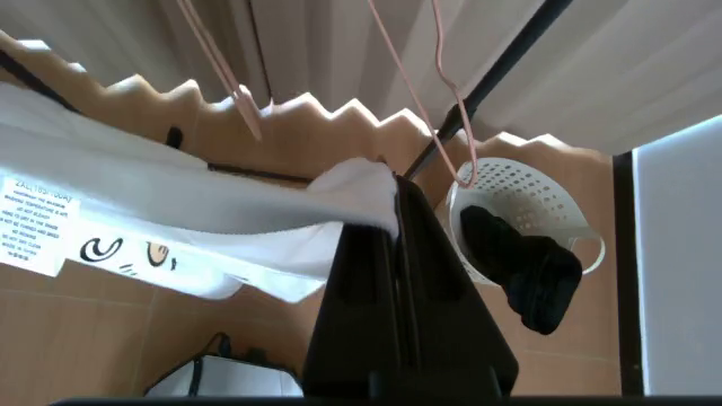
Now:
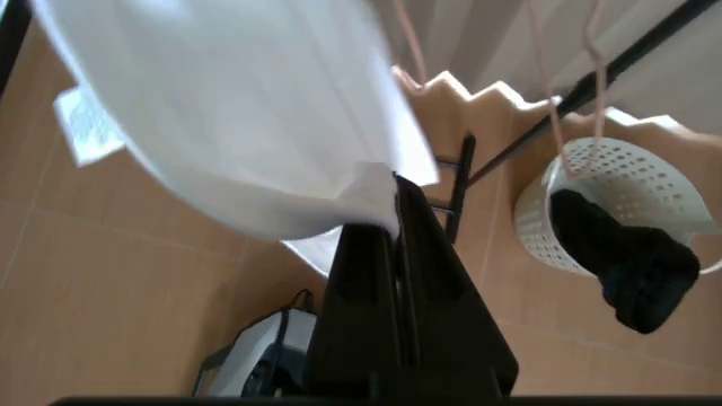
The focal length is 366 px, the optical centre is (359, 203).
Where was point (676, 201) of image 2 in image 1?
[560, 210]
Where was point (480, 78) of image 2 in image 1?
[384, 105]
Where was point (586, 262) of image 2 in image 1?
[491, 273]
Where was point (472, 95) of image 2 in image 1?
[380, 121]
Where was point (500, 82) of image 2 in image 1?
[405, 110]
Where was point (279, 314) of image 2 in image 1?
[191, 363]
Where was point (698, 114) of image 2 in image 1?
[572, 133]
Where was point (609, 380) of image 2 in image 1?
[527, 382]
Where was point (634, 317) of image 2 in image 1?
[536, 320]
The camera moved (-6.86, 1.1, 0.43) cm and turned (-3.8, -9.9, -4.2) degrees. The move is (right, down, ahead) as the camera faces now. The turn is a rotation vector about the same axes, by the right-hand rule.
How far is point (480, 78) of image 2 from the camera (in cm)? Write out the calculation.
Same point in image 1: (384, 105)
Lens distortion: small
Without the rotation = (384, 105) rotated by (3.8, 9.9, 4.2) degrees = (459, 80)
Parallax in x = 459 - 480 = -21 px
Pixels from centre = 459 - 359 = 100 px
Depth = (focal length * move right - pixels from centre * move ahead) / parallax = (366 * (-6.86) - 100 * 0.43) / (-21) = (-2510.76 - 43) / (-21) = -2553.76 / (-21) = 121.6 cm
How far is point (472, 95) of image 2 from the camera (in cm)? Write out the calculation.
Same point in image 1: (380, 121)
Lens distortion: small
Without the rotation = (380, 121) rotated by (3.8, 9.9, 4.2) degrees = (453, 97)
Parallax in x = 453 - 472 = -19 px
Pixels from centre = 453 - 359 = 94 px
Depth = (focal length * move right - pixels from centre * move ahead) / parallax = (366 * (-6.86) - 94 * 0.43) / (-19) = (-2510.76 - 40.42) / (-19) = -2551.18 / (-19) = 134.3 cm
